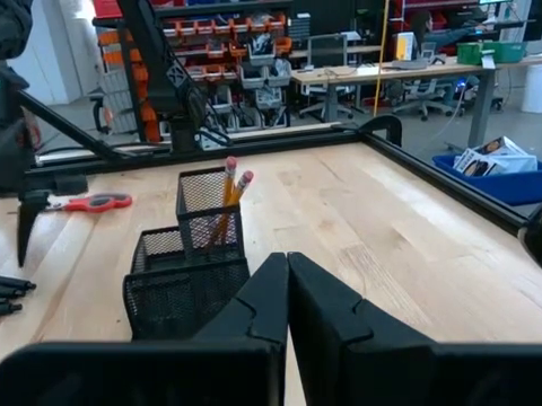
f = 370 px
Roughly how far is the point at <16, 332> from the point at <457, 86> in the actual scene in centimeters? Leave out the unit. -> 455.4
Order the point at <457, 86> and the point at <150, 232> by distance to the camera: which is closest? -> point at <150, 232>
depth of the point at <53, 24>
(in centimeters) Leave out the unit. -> 417.9
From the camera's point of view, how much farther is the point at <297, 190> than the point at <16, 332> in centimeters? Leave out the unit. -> 25.4
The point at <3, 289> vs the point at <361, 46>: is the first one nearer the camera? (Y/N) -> Y
